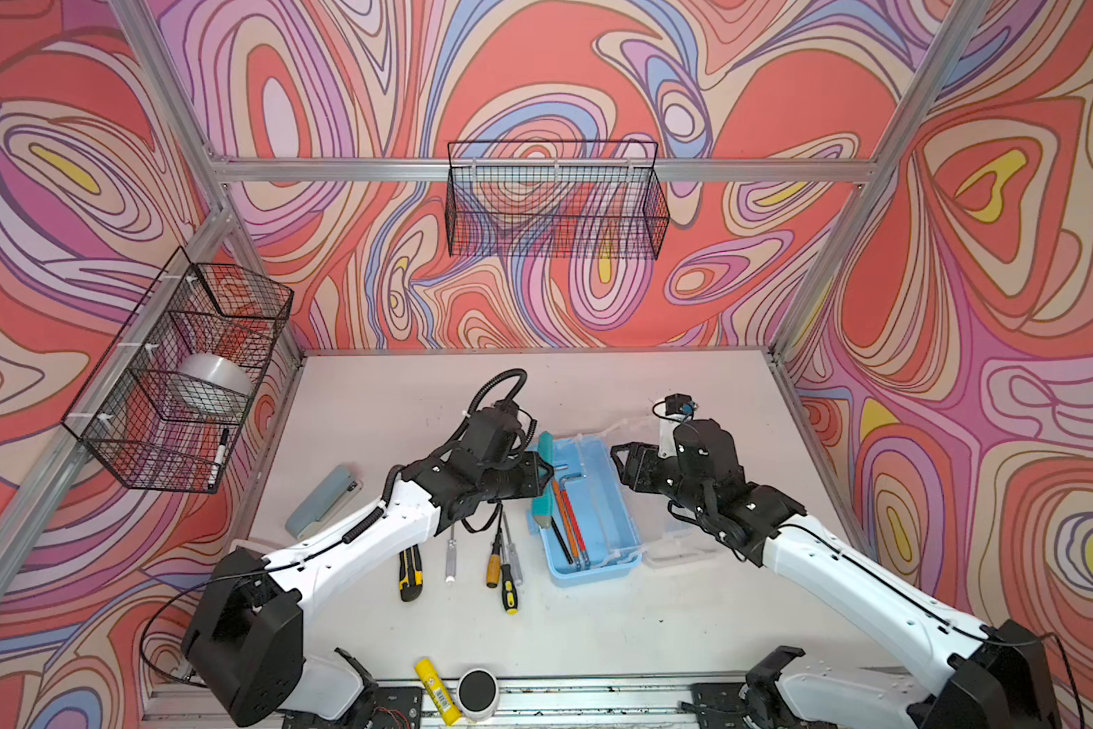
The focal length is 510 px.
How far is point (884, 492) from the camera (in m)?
0.930
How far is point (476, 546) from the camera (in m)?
0.922
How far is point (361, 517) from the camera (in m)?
0.513
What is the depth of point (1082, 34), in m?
0.605
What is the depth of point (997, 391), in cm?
70.3
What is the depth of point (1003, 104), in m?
0.699
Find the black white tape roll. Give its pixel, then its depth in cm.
(478, 689), 72.3 cm
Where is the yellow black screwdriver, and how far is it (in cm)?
(509, 591), 85.1 cm
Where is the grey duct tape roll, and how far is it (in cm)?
(218, 369), 75.1 cm
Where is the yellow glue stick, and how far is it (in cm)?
(445, 698), 74.2 cm
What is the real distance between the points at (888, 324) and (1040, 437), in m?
0.323
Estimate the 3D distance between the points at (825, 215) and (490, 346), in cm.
76.8
